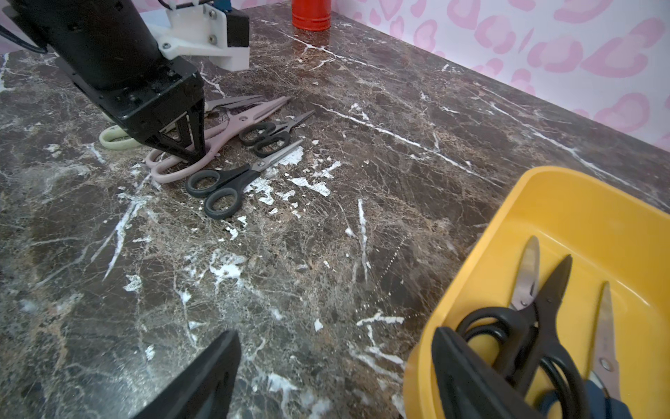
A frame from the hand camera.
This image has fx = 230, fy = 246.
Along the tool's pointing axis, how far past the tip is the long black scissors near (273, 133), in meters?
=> About 0.249 m.
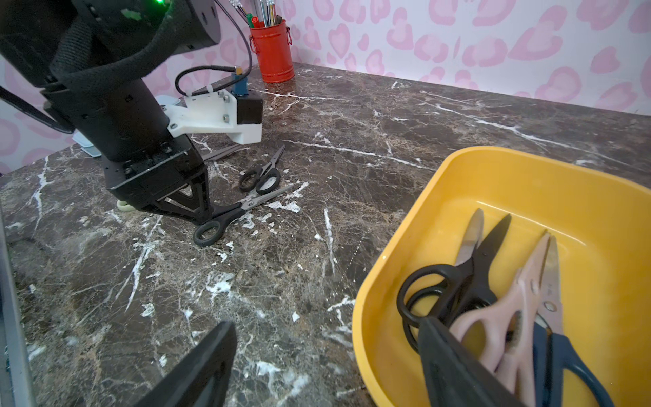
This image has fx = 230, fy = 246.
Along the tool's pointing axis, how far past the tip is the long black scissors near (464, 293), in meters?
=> About 0.070 m.
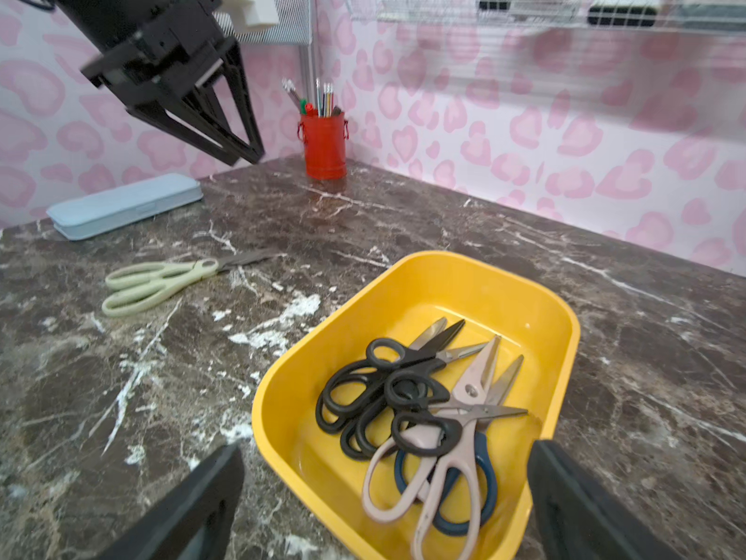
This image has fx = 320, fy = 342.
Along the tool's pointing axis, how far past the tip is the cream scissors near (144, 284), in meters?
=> About 0.258 m.
